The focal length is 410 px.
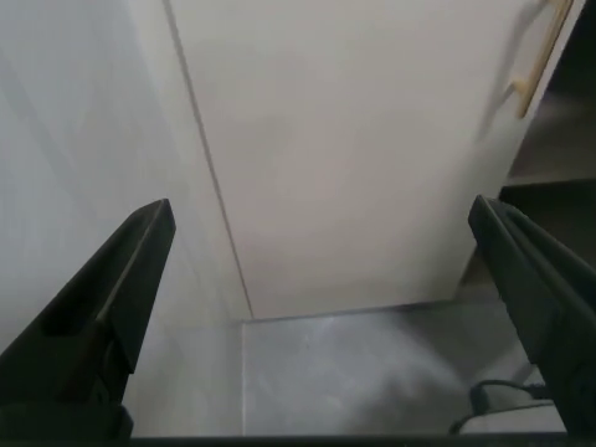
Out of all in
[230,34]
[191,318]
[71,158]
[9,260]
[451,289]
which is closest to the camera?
[9,260]

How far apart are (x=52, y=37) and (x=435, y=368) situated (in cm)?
85.5

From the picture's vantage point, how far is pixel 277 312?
79.2 cm

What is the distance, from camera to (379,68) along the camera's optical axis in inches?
16.48

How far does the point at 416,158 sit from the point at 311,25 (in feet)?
0.743

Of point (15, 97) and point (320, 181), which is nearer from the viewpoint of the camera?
point (15, 97)

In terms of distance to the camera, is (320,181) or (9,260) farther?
(320,181)

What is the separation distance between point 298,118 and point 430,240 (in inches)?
12.89

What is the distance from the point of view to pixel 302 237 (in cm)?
62.2

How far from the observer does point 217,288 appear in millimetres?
663

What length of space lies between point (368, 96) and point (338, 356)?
23.48 inches

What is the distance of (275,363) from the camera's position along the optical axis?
2.806 feet

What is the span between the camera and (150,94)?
376mm

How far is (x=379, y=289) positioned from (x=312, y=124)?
406 mm

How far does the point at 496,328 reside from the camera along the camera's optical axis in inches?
34.93

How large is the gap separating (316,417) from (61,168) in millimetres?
729

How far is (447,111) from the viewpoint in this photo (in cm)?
46.9

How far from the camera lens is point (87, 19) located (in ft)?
0.830

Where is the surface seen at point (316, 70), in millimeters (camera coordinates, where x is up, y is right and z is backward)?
(156, 18, -412)

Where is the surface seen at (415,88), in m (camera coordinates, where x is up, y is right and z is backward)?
(0.147, 0.128, -0.442)

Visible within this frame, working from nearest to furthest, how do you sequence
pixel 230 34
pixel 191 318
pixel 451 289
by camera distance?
1. pixel 230 34
2. pixel 191 318
3. pixel 451 289

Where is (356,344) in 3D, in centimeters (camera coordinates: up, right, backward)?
(-26.4, 12.8, -87.8)

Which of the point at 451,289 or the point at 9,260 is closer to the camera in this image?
the point at 9,260
